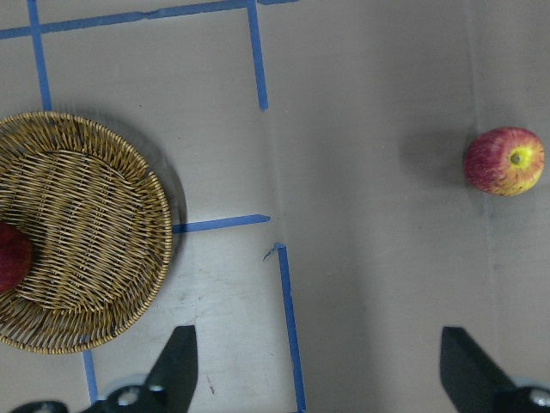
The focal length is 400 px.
Prompt: How much distance separates the camera from the spot at (279, 224), in meters?
Response: 0.456 m

Prompt: How far away does the spot at (137, 162) sit from the point where this was shot, in meters?
Response: 0.408 m

Prompt: The spot at (124, 344) is how far from the camera, in meters?
Response: 0.461 m

